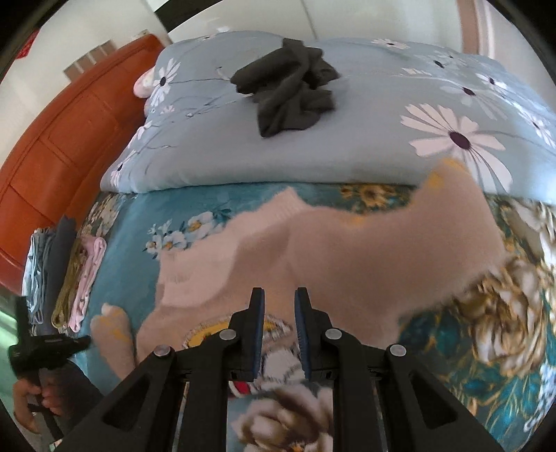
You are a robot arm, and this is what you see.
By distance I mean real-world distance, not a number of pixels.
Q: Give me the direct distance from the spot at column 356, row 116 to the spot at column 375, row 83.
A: 160 mm
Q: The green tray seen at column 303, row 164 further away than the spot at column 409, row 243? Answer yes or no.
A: I can't spot any green tray.
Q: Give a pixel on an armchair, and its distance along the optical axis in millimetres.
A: I can't spot any armchair.
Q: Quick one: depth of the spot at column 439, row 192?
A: 117 mm
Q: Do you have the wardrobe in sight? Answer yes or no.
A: No
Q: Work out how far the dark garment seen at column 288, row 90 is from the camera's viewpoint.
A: 309 mm
